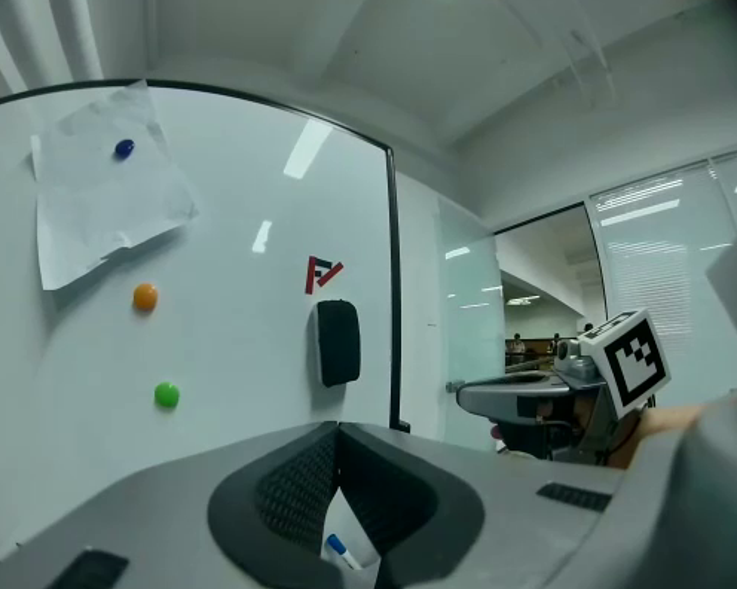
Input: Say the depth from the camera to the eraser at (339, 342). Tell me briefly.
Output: Depth: 0.29 m.
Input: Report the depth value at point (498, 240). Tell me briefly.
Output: 2.22 m, roughly.
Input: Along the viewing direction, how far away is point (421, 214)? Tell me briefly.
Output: Roughly 1.66 m.
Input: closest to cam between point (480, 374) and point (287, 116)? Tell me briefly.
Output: Point (287, 116) is closer to the camera.
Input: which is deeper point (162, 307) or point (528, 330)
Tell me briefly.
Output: Probably point (528, 330).
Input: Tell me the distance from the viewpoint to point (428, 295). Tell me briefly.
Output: About 1.53 m.
